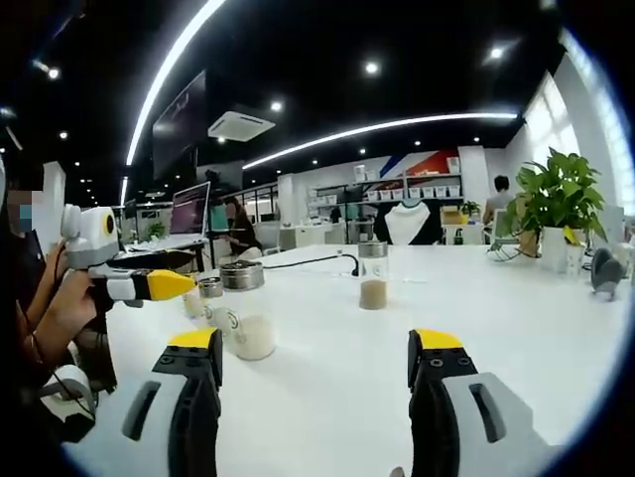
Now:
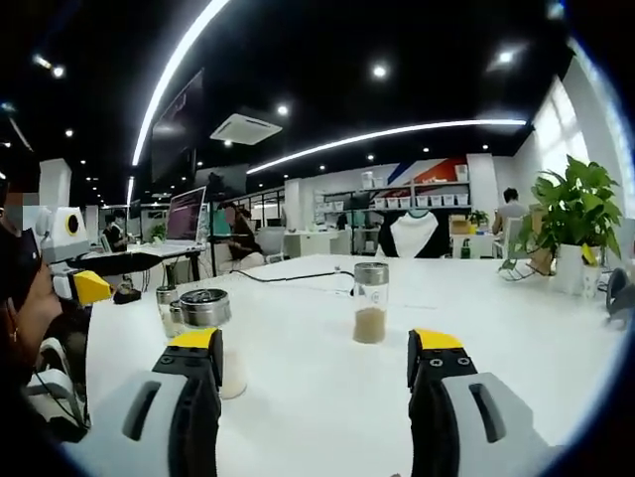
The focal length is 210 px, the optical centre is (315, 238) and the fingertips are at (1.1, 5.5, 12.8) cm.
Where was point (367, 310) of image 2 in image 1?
[370, 282]
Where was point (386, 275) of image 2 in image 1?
[386, 250]
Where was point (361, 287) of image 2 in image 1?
[363, 265]
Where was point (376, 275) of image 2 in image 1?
[377, 249]
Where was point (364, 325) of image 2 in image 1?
[368, 294]
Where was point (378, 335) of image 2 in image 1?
[381, 303]
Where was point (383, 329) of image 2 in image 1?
[385, 299]
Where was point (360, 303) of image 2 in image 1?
[363, 279]
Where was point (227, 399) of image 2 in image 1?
[253, 361]
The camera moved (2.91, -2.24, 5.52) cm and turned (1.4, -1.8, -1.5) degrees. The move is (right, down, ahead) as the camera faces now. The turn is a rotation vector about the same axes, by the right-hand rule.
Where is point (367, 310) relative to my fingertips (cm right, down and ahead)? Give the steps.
Same point in image 1: (370, 282)
Lens distortion: too large to triangulate
Estimated depth ~ 29.6 cm
Right of the camera ~ 7.8 cm
Down from the camera ~ 10.8 cm
Offset = (right, down, depth) - fingertips = (7.8, 10.8, 29.6) - (1.1, 5.5, 12.8) = (6.7, 5.3, 16.8) cm
Between the fingers? no
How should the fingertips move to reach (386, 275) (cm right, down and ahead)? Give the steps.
Same point in image 1: (386, 250)
Lens distortion: too large to triangulate
Estimated depth ~ 29.4 cm
Right of the camera ~ 10.5 cm
Down from the camera ~ 5.5 cm
Offset = (right, down, depth) - fingertips = (10.5, 5.5, 29.4) - (1.1, 5.5, 12.8) = (9.4, 0.0, 16.6) cm
Between the fingers? no
